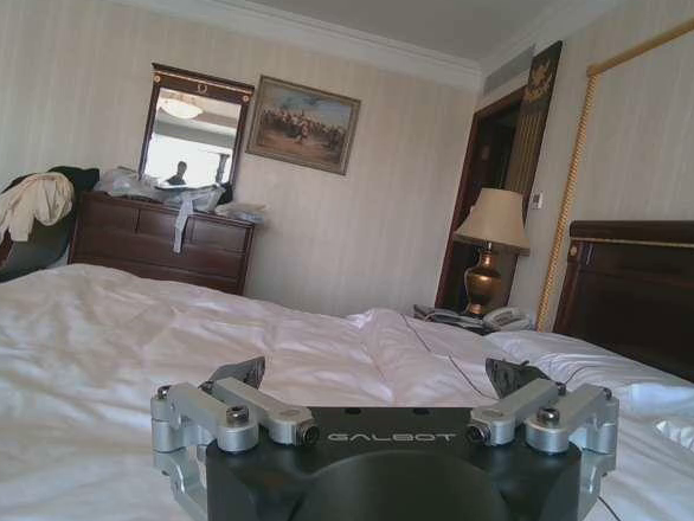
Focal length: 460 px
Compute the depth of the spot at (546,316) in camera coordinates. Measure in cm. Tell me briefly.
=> In this image, the depth of the spot at (546,316) is roughly 236.9 centimeters.
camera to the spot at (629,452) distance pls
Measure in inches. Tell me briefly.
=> The estimated depth of the spot at (629,452) from the camera is 27.8 inches.
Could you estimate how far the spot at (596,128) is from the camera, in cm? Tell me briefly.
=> Along the camera's viewing axis, the spot at (596,128) is 224.5 centimeters out.
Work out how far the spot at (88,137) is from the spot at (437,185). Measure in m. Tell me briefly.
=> Measured point to point, the spot at (88,137) and the spot at (437,185) are 2.773 meters apart.
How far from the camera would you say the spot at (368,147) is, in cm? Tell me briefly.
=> The spot at (368,147) is at a depth of 381.8 centimeters.
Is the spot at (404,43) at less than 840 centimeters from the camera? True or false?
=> True
